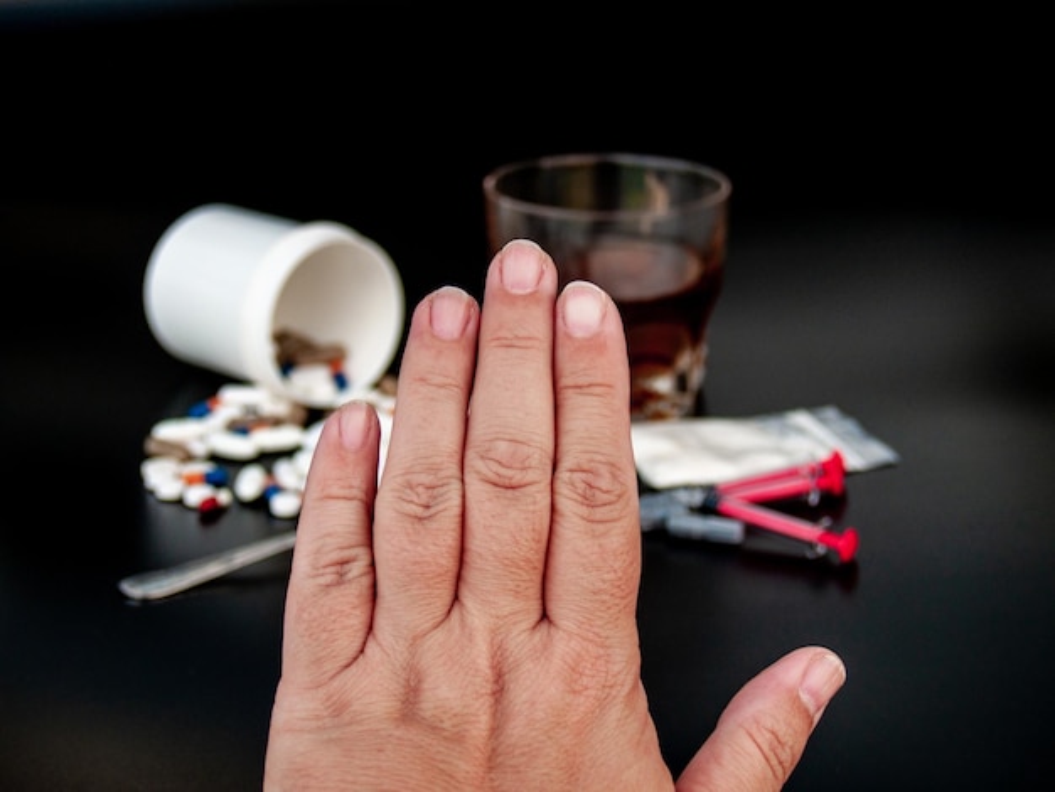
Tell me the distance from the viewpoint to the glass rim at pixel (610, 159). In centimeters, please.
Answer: Somewhere near 70.3 centimeters.
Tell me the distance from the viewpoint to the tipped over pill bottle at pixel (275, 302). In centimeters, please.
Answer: Somewhere near 70.6 centimeters.
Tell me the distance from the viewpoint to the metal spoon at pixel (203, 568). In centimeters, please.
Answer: Somewhere near 59.8 centimeters.
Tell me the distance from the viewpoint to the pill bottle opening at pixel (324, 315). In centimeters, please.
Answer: Somewhere near 74.9 centimeters.
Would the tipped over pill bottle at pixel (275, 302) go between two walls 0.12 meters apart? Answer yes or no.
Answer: yes
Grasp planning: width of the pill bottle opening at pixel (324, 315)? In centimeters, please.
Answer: Maybe 5.5 centimeters.
